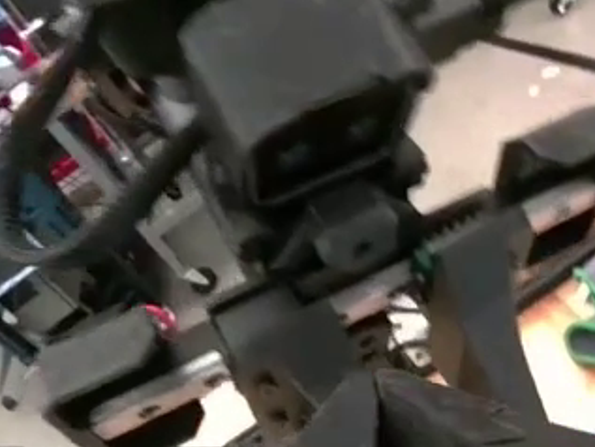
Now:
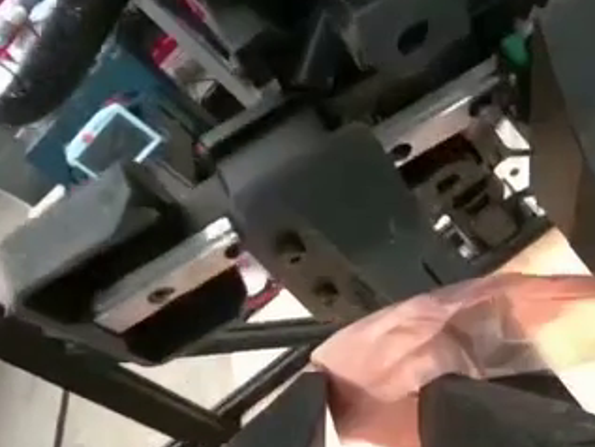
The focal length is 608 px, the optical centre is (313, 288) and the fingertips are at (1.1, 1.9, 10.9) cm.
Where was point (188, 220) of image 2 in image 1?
[174, 355]
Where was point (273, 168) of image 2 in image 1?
[263, 325]
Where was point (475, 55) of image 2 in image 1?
[395, 258]
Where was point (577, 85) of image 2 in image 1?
[461, 291]
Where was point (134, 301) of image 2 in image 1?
[125, 415]
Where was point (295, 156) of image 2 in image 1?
[280, 319]
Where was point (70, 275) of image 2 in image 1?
[96, 390]
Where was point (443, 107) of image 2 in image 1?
[373, 292]
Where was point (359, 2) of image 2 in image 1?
[330, 224]
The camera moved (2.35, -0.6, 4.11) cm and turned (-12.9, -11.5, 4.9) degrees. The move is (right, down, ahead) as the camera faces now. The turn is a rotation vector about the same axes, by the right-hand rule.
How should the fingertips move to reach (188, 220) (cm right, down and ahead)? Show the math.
In image 1: (174, 355)
Lens distortion: small
With the camera's turn undone = (174, 355) rotated by (12.9, 11.5, -4.9) degrees = (299, 223)
Parallax in x = 299 - 188 = 111 px
Pixels from centre = 299 - 313 = -14 px
Depth = (focal length * move right - pixels from centre * move ahead) / parallax = (608 * 2.35 - (-14) * 4.11) / 111 = (1428.8 - (-57.54)) / 111 = 1486.34 / 111 = 13.4 cm
Right of the camera = (x - centre x) * depth / focal length = (188 - 313) * 13.4 / 608 = -2.8 cm
Down from the camera = (y - centre y) * depth / focal length = (220 - 288) * 13.4 / 608 = -1.5 cm
Offset = (right, down, depth) - fingertips = (-2.8, -1.5, 13.4) - (1.1, 1.9, 10.9) = (-3.9, -3.4, 2.5) cm
Would the fingertips close on that exact spot? no
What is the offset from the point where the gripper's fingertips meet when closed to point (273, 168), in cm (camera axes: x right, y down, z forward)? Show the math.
In image 1: (263, 325)
Lens distortion: small
With the camera's turn undone = (263, 325) rotated by (12.9, 11.5, -4.9) degrees = (383, 186)
Parallax in x = 383 - 273 = 110 px
Pixels from centre = 383 - 313 = 70 px
Depth = (focal length * move right - pixels from centre * move ahead) / parallax = (608 * 2.35 - 70 * 4.11) / 110 = (1428.8 - 287.7) / 110 = 1141.1 / 110 = 10.4 cm
Right of the camera = (x - centre x) * depth / focal length = (273 - 313) * 10.4 / 608 = -0.7 cm
Down from the camera = (y - centre y) * depth / focal length = (168 - 288) * 10.4 / 608 = -2.1 cm
Offset = (right, down, depth) - fingertips = (-0.7, -2.1, 10.4) - (1.1, 1.9, 10.9) = (-1.8, -4.0, -0.5) cm
Would the fingertips close on that exact spot? no
